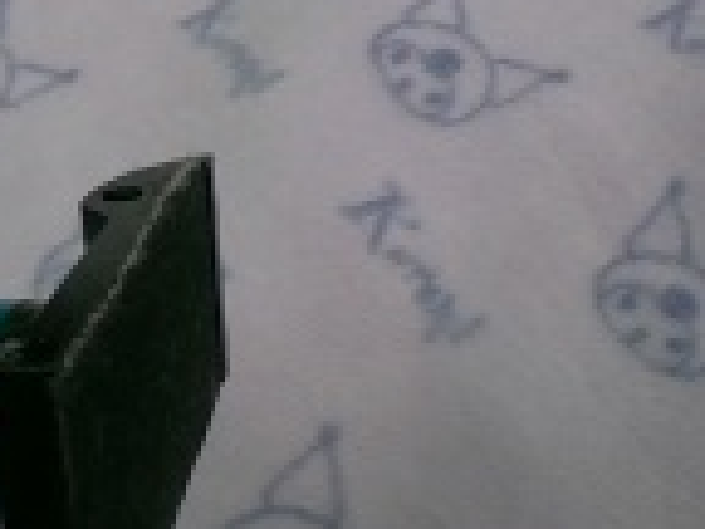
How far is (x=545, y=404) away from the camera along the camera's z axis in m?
0.13

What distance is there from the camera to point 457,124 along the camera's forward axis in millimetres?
153

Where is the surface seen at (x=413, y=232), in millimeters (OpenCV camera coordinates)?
(9, -4, 144)

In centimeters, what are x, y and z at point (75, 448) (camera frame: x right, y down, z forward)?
(-1.7, 1.2, 7.0)

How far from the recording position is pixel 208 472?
12.8cm

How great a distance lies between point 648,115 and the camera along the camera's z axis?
0.15 metres

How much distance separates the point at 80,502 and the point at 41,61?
0.12 meters

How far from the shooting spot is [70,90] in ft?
0.56

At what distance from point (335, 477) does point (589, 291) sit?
0.132ft

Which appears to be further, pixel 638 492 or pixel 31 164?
pixel 31 164

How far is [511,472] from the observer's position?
0.13m

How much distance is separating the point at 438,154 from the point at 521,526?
0.05 m

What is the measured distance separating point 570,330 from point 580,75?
4.2 centimetres

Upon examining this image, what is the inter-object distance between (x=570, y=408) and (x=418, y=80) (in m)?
0.06

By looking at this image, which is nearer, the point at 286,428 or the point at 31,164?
the point at 286,428

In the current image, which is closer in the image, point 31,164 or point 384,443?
point 384,443

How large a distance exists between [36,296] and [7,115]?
0.129ft

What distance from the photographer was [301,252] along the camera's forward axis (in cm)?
14.5

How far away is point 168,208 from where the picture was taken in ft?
0.30

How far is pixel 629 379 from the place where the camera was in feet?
0.43

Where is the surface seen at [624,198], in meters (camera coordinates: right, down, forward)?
(0.037, -0.009, 0.143)
